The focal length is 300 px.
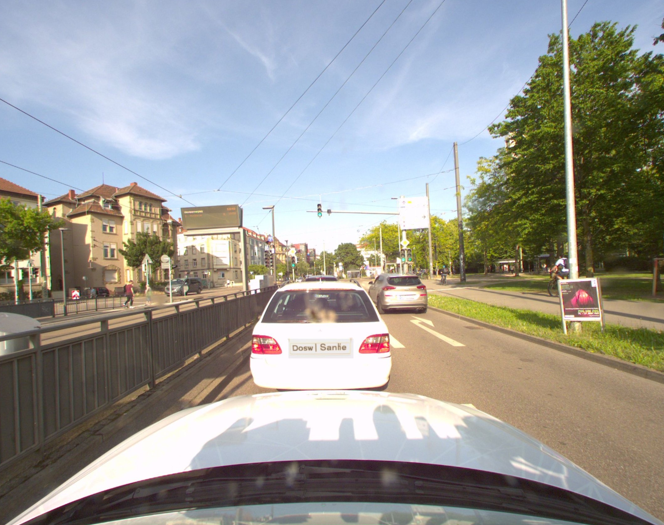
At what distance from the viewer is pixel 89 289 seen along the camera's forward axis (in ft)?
120

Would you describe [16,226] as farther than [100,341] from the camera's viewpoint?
Yes

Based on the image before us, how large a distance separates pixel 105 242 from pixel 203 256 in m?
29.9

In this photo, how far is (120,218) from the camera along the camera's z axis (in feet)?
154

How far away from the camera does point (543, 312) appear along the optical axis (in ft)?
30.7

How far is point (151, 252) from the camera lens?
39.8 meters

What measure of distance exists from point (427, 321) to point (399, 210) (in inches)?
422

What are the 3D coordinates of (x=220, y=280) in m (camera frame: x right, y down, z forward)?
(-28.05, 4.52, 74.31)

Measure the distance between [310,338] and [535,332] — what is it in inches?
250

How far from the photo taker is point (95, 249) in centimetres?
4324

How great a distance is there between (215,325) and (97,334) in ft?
9.79

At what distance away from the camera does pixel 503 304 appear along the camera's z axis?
1200 centimetres

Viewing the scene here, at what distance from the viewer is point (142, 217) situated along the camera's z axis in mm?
48170

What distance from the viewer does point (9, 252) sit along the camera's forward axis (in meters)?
27.5

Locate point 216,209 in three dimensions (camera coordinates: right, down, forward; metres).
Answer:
(-3.33, -1.47, 8.55)

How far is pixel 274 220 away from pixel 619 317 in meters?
12.3

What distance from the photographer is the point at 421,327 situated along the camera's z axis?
348 inches

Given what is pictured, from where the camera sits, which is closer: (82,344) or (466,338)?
(82,344)

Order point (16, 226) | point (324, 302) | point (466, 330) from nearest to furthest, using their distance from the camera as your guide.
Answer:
point (324, 302)
point (466, 330)
point (16, 226)

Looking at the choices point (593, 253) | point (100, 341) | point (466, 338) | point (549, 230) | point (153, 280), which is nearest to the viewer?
point (100, 341)

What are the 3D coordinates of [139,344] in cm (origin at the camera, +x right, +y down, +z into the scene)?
(-222, 93, 335)

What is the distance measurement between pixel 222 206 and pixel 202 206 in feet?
1.83

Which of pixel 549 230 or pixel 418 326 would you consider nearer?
pixel 418 326
